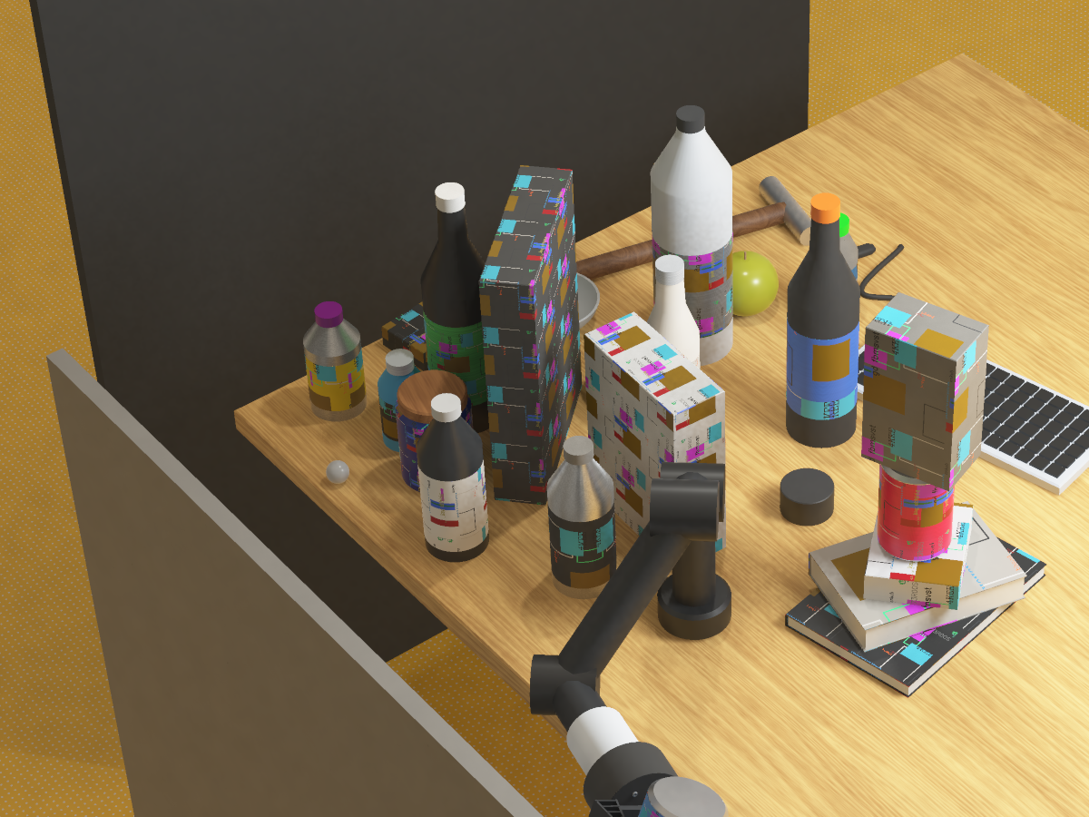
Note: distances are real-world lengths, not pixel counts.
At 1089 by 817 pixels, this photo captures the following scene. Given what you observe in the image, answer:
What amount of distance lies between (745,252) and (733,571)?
44.1 cm

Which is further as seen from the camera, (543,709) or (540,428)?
(540,428)

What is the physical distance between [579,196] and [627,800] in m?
1.433

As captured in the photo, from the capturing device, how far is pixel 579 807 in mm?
4054

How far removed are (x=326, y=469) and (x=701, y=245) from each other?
1.541 feet

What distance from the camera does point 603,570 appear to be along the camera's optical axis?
3.122m

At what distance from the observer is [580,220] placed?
4.051 m

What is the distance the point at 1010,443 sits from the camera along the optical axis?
3.268 meters

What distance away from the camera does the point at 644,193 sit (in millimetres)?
4103

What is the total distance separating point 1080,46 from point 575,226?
162.6 centimetres

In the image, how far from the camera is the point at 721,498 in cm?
297.2

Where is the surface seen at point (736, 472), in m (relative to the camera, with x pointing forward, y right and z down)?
(3.277, 0.205, 0.068)

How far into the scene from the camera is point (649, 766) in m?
2.740

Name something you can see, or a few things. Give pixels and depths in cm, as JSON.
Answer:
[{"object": "box", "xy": [531, 333], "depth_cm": 309.9}]

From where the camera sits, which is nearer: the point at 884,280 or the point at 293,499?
the point at 884,280

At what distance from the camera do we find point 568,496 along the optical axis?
3.058 metres

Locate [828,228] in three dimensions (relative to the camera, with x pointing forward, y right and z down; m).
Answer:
(3.139, 0.290, -0.184)

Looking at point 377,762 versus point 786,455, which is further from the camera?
point 786,455
